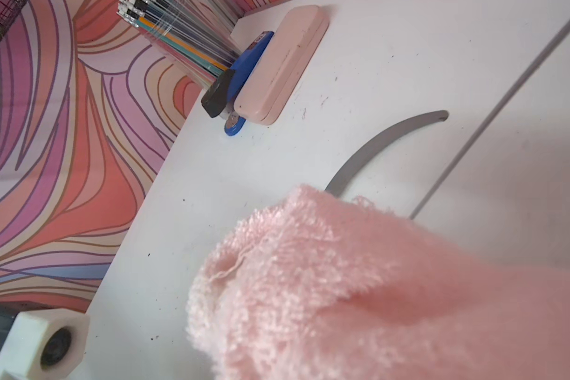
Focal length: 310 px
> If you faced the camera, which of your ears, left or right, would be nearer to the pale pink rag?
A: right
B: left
B
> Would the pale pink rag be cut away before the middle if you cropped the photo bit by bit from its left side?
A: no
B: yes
A
